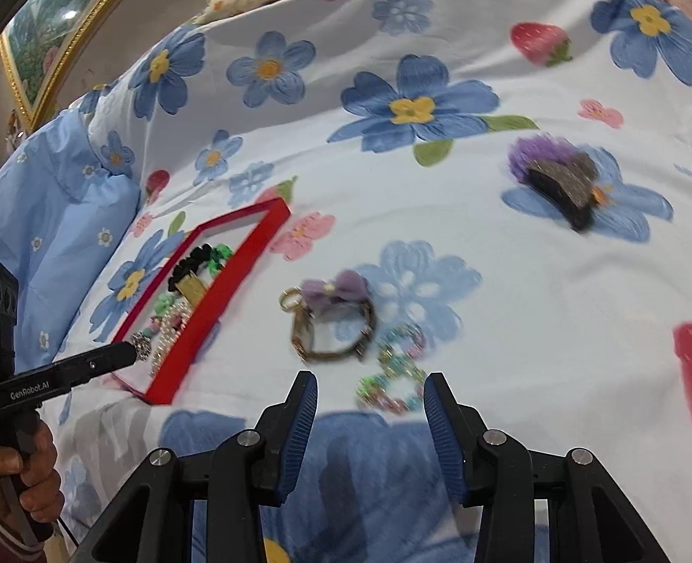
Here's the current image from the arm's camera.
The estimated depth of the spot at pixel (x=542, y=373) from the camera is 138mm.
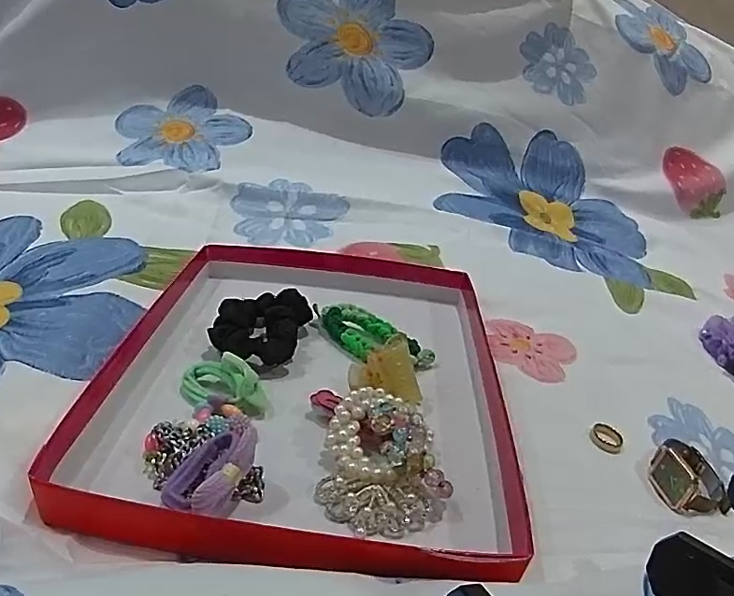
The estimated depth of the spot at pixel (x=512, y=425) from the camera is 330mm.
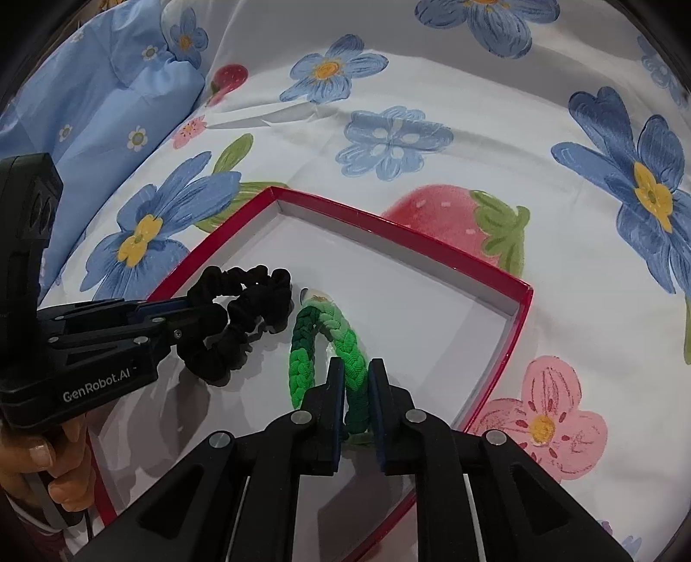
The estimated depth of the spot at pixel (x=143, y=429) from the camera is 129mm.
